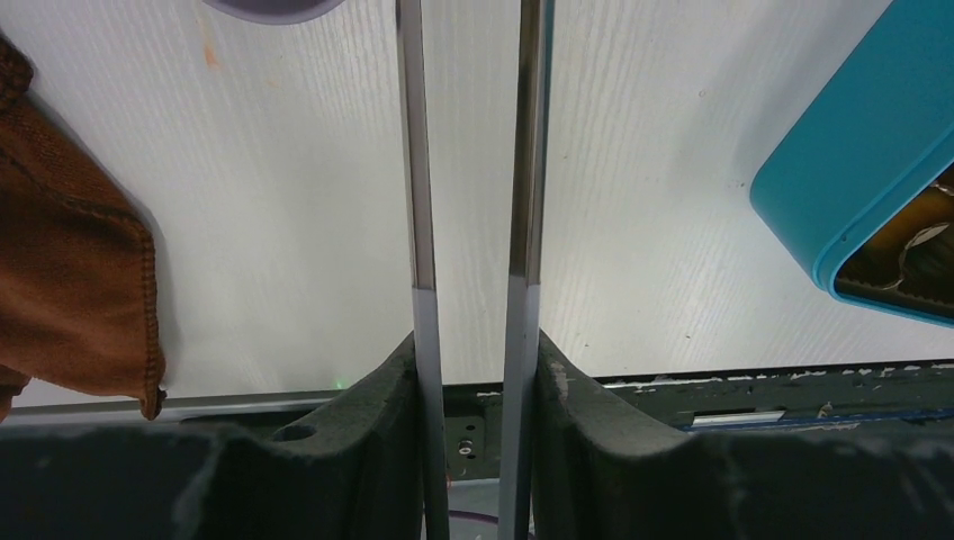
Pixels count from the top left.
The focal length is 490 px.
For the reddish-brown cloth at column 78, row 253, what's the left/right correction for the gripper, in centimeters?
left: 16.4 centimeters
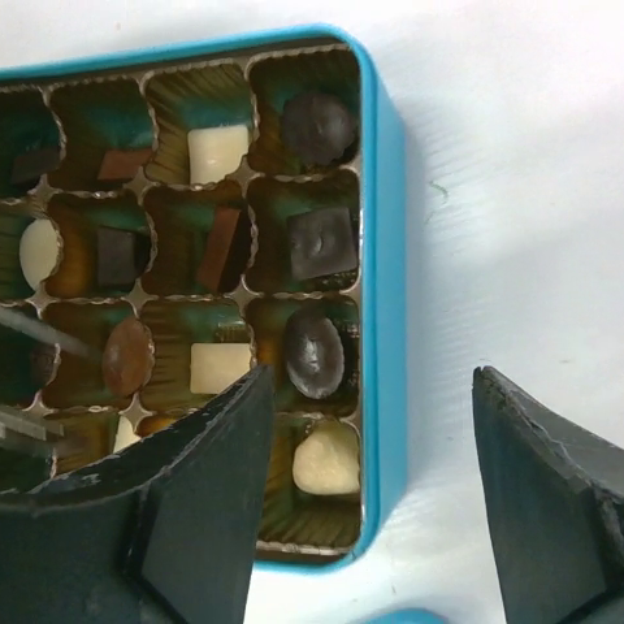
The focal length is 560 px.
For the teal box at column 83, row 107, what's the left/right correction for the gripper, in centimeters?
left: 11.8 centimeters
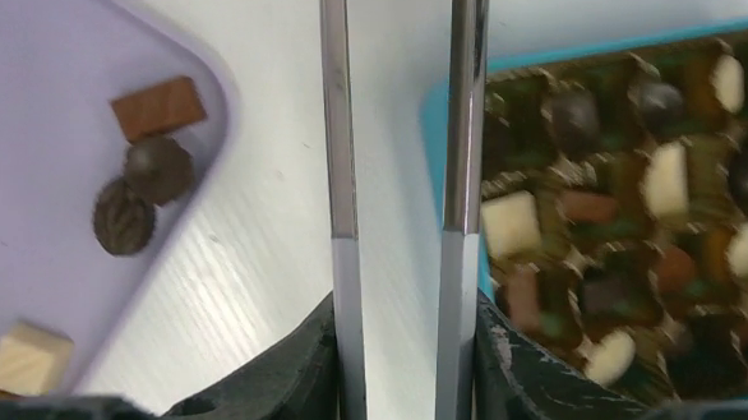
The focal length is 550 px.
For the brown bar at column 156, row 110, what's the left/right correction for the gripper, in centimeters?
left: 10.7 centimeters
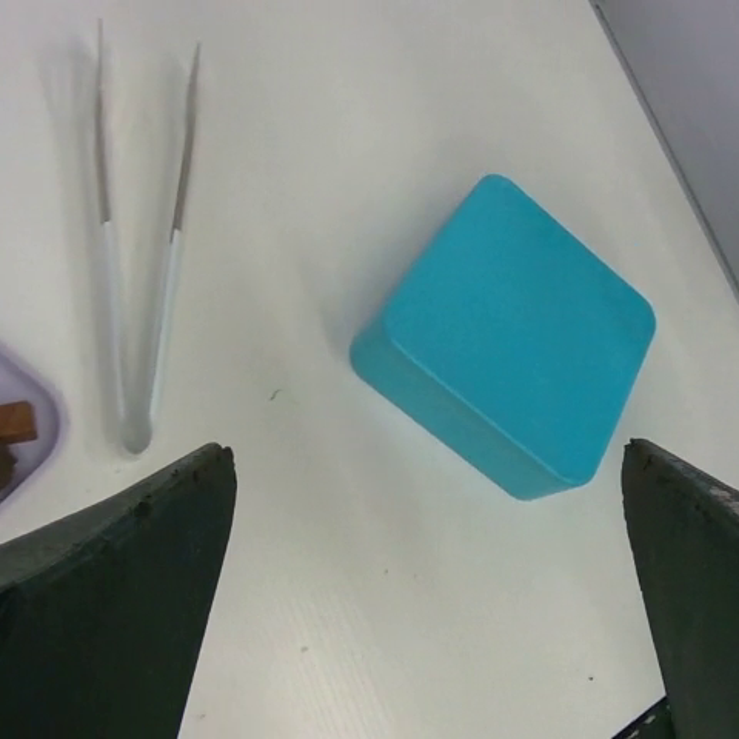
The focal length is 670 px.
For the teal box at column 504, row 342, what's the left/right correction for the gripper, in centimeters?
right: 5.1 centimeters
